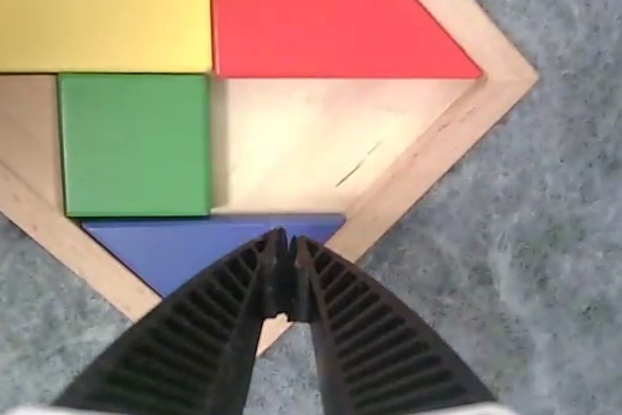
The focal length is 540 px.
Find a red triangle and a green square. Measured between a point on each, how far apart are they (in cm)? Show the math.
Red triangle: at (307, 4), depth ≈ 13.5 cm
Green square: at (135, 128), depth ≈ 13.7 cm
Gap across the image ≈ 5.3 cm
Depth gap = 13.7 - 13.5 = 0.2 cm
Straight-line distance = √(gap across the image² + depth gap²) = √(5.3² + 0.2²) = 5.3 cm
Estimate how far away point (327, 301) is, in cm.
10.9
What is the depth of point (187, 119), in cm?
13.8
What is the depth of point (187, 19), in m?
0.133
